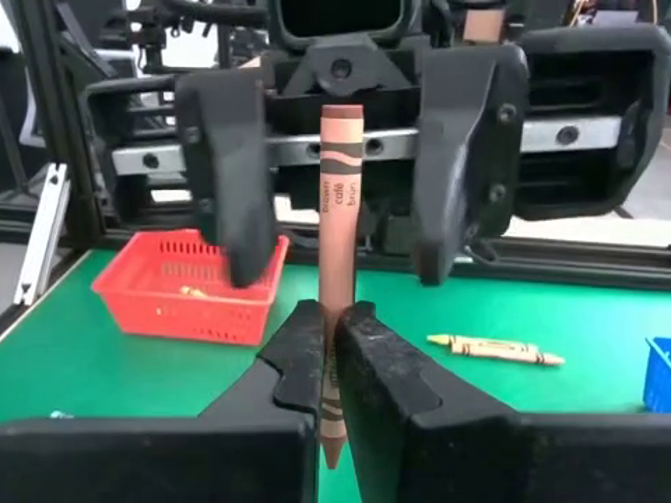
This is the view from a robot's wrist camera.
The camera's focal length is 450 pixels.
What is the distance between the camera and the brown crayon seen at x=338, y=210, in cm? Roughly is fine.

10 centimeters

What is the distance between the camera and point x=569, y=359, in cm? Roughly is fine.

41 centimeters

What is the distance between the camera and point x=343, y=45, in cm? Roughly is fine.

16 centimeters

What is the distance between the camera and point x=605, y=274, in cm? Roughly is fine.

51 centimeters

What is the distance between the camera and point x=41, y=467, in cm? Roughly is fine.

3 centimeters

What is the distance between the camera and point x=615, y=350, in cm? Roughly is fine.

42 centimeters

